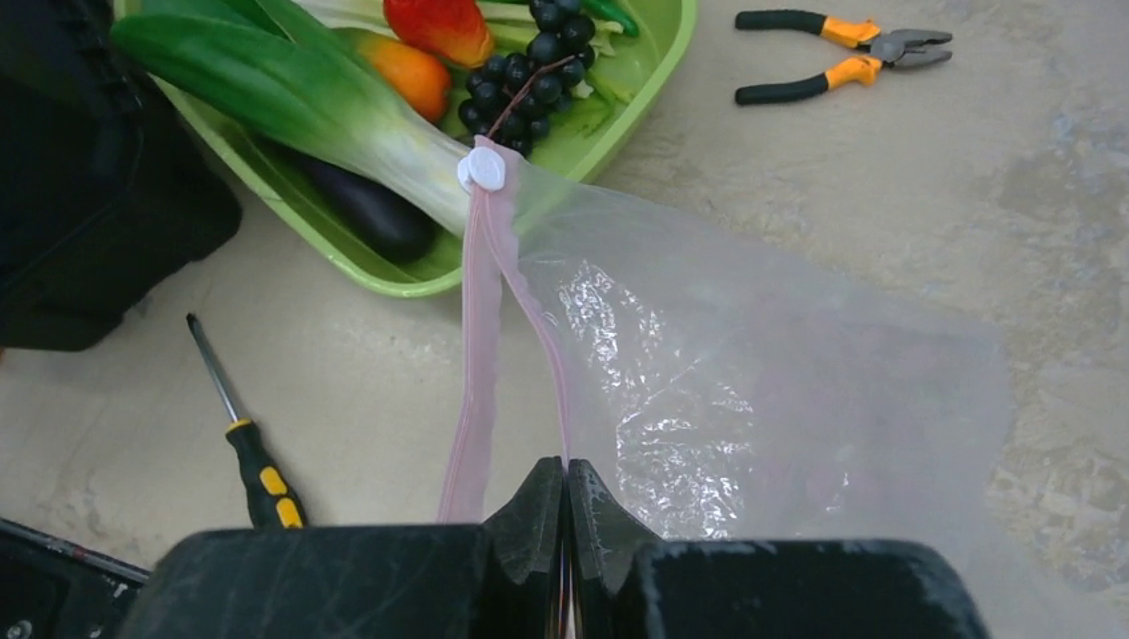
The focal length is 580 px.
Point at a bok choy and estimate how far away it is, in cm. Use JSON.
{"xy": [248, 53], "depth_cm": 31.3}
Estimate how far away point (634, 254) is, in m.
0.390
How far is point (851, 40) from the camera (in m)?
0.391
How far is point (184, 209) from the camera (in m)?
0.384
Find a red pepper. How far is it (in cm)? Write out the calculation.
Pixel: (429, 29)
Edge pixels: (396, 33), (489, 33)
Span in the image = 489 - 396 = 93 px
Real span ~ 6.1 cm
Distance from the camera = focal length * real span / span in the image = 580 * 6.1 / 93 = 38.0 cm
